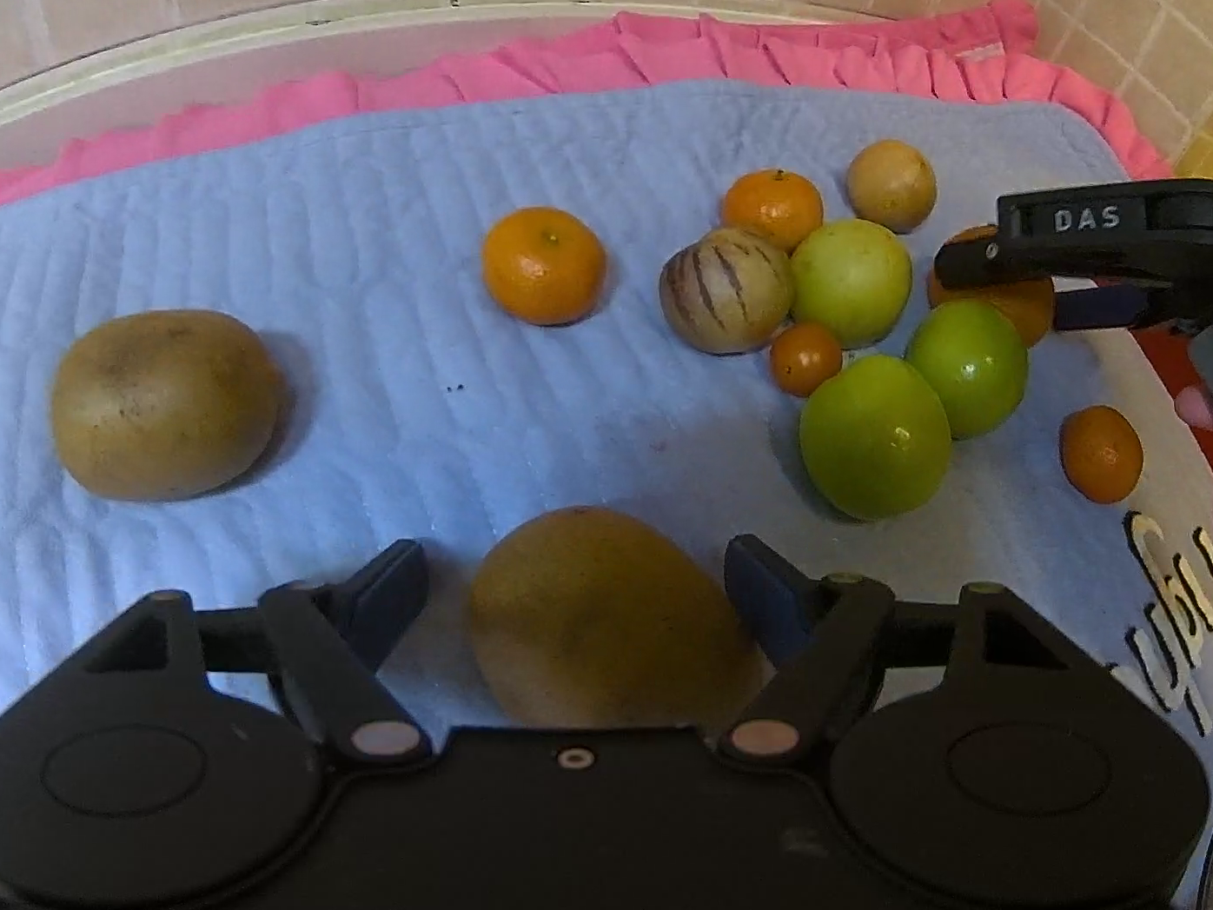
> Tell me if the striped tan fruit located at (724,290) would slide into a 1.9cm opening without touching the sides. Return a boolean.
False
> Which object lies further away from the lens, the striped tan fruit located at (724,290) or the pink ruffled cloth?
Between the striped tan fruit located at (724,290) and the pink ruffled cloth, the object deeper in the scene is the pink ruffled cloth.
